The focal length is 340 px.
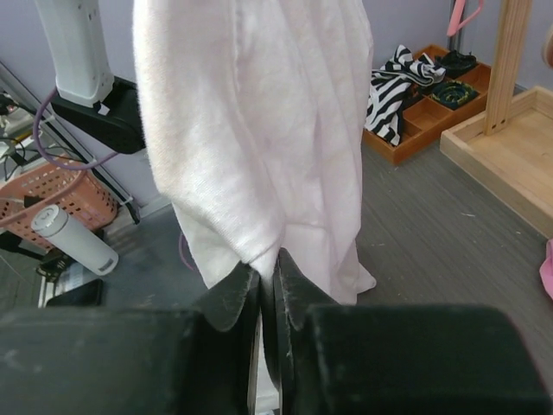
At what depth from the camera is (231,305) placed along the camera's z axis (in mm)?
81

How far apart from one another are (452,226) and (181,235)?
61.0 centimetres

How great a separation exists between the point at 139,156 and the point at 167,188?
0.812 m

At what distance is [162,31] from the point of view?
0.110 meters

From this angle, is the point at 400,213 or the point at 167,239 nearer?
the point at 400,213

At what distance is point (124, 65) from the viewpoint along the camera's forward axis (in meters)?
0.721

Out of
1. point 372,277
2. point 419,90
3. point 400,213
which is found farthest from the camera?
point 419,90

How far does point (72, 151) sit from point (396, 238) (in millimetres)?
746

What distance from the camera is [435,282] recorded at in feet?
1.952

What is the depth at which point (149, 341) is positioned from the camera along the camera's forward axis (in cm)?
3.3

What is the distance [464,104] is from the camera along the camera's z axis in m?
0.765

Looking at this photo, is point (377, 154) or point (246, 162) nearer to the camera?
point (246, 162)

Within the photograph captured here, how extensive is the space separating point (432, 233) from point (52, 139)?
0.832 m

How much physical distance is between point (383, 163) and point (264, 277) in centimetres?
74.5

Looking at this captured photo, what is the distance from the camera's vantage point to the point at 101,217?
0.939 m

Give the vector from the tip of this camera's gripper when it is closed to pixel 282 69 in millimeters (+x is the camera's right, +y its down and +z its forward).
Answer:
(7, -81, 1)

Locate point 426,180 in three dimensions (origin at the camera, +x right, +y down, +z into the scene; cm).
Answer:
(33.4, -6.7, 73.0)

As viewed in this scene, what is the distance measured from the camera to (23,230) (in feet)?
2.830

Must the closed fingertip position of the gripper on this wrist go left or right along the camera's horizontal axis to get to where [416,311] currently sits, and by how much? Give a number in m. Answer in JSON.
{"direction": "right", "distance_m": 0.017}

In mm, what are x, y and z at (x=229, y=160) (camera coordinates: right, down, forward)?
(-16, -19, 124)

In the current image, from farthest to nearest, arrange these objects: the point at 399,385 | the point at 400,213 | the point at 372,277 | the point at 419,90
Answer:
the point at 419,90, the point at 400,213, the point at 372,277, the point at 399,385

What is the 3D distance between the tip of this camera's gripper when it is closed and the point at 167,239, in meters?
0.761

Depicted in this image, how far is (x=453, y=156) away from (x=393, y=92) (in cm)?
20.8

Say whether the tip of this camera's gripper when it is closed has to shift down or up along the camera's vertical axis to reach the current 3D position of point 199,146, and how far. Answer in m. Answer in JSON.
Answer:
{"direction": "up", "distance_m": 0.041}

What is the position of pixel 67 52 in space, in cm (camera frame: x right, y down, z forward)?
(-24.4, -19.0, 40.1)

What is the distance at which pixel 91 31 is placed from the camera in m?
0.388

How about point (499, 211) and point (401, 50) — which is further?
point (401, 50)
